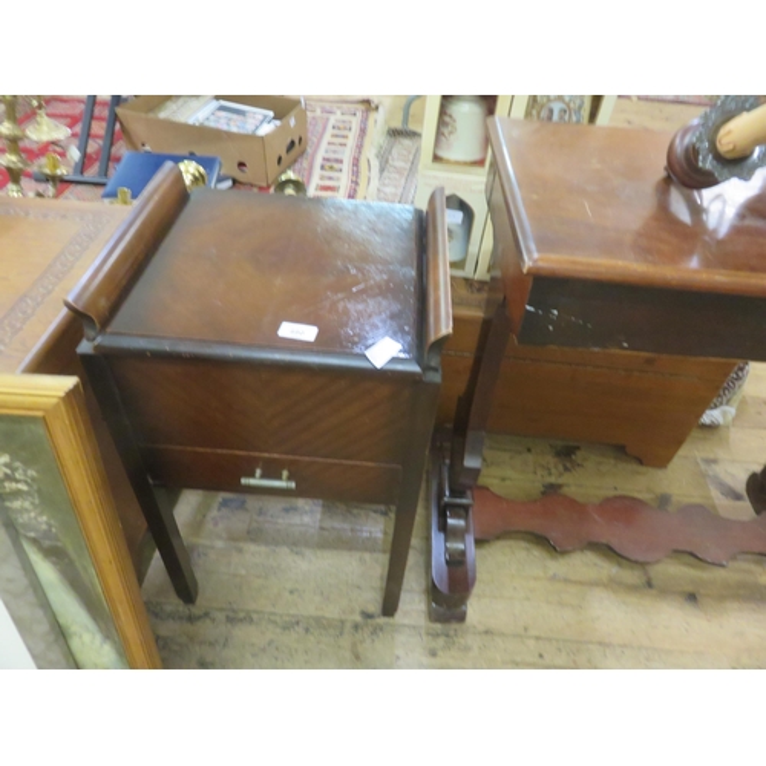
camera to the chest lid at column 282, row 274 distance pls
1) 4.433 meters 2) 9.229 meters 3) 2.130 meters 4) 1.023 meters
4)
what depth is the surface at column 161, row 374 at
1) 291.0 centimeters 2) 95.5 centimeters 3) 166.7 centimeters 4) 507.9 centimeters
2)
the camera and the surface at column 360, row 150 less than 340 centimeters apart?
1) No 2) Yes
2)
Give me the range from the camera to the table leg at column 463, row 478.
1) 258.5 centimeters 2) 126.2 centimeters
2)
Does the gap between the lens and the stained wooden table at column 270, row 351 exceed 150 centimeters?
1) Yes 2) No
2)
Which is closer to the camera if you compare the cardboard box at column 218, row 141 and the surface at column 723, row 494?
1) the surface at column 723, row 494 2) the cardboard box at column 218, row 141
1)
